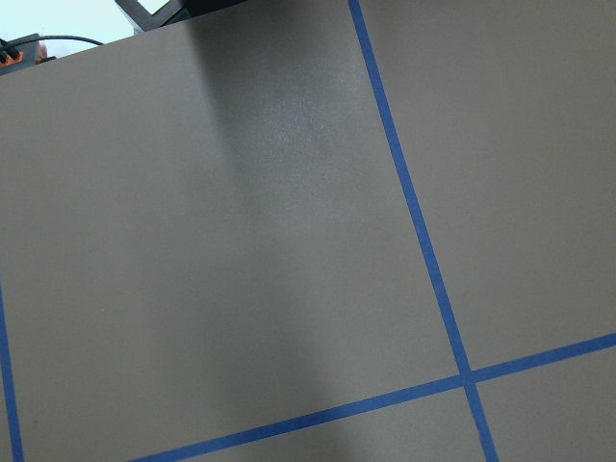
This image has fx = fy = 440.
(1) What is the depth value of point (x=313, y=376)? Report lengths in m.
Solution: Approx. 0.389 metres
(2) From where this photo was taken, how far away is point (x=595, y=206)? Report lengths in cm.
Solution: Approx. 39.2 centimetres
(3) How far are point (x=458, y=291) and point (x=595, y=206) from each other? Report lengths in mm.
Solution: Approx. 143 millimetres
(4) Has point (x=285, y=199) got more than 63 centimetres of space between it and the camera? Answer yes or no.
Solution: No
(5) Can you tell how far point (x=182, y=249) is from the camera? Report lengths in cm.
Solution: Approx. 41.6 centimetres
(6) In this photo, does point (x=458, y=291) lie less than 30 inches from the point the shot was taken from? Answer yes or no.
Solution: Yes
